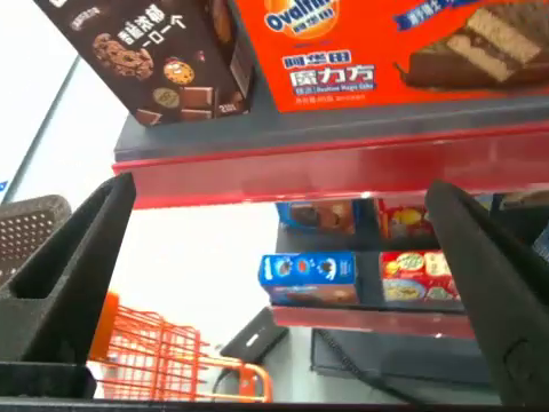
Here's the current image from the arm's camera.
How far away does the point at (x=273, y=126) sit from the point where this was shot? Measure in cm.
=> 23.7 centimeters
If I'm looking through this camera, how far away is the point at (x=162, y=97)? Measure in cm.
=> 24.4 centimeters
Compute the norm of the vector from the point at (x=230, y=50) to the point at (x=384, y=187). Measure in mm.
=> 123 millimeters
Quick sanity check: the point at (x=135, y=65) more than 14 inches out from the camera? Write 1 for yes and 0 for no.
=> 0
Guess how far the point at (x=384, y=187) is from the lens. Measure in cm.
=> 23.0 centimeters
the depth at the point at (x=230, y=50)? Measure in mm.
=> 223 millimeters
